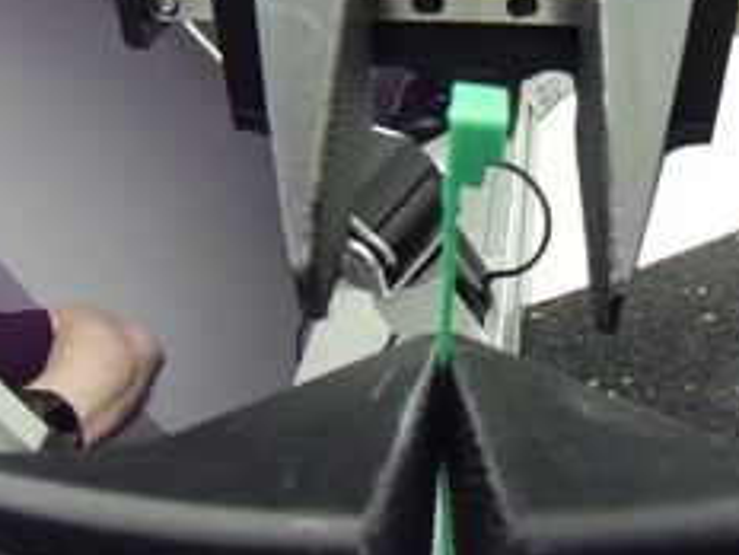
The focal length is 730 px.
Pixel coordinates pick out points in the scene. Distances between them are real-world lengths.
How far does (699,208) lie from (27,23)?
1.60m

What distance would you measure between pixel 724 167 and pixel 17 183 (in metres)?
1.41

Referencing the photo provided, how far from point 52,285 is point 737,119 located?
4.503ft

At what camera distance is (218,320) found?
187.1 centimetres

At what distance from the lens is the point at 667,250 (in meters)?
0.49

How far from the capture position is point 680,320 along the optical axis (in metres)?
0.42

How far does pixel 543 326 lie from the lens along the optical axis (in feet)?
1.63

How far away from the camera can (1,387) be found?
0.21 m

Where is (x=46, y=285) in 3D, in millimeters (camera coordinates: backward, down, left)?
(-1457, 38, 697)

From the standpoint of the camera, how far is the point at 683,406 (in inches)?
14.66

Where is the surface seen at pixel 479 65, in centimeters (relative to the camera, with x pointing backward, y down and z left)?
(-15.2, -4.6, -2.4)

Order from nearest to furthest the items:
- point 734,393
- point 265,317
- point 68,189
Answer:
point 734,393 → point 68,189 → point 265,317

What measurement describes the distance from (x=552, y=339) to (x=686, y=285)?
9.7 cm

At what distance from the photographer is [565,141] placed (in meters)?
0.69

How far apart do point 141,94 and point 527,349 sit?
162.7 cm

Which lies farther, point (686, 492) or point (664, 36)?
point (664, 36)

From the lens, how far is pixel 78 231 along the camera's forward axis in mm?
1564

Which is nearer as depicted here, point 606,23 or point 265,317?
point 606,23

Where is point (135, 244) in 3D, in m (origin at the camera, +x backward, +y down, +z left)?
(-1.701, -0.067, 0.570)

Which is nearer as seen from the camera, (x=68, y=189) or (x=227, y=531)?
(x=227, y=531)

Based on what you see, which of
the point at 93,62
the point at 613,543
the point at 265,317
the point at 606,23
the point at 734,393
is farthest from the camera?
the point at 265,317

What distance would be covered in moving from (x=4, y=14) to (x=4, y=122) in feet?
0.92

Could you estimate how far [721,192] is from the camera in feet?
1.61
